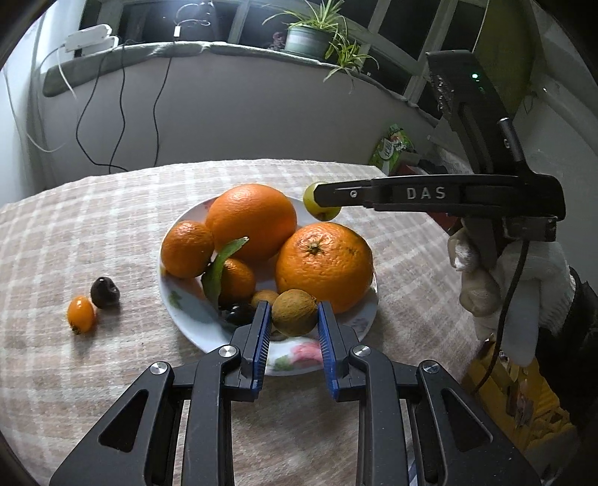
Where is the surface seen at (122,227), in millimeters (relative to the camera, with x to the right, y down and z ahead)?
(-180, -22, 191)

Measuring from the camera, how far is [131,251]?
177 mm

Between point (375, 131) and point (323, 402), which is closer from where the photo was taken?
point (323, 402)

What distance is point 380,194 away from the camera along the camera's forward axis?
11.4 cm

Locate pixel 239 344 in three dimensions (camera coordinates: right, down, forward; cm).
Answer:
(-2.2, 3.9, 8.5)

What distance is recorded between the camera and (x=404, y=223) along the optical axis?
34.4 cm

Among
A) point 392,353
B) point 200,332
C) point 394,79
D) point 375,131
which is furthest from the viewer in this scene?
point 394,79

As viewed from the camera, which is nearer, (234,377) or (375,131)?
(234,377)

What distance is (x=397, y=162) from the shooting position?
0.81 meters

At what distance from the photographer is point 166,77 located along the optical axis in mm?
346

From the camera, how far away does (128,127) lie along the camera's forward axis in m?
0.38

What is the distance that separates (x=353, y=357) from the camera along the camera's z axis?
0.248 feet

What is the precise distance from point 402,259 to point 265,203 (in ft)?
0.66

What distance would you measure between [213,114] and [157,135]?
0.15m

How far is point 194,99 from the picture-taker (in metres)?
0.43

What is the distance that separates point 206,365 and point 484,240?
0.530 ft

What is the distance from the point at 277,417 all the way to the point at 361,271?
0.11 metres

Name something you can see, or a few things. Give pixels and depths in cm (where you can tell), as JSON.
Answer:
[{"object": "dark fruit", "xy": [105, 292], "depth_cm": 12.7}, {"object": "white flowered plate", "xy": [301, 357], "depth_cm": 13.1}, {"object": "brown kiwi-like fruit", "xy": [294, 312], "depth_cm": 11.2}, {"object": "small orange kumquat", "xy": [80, 313]}, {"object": "potted plant", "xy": [310, 41]}]
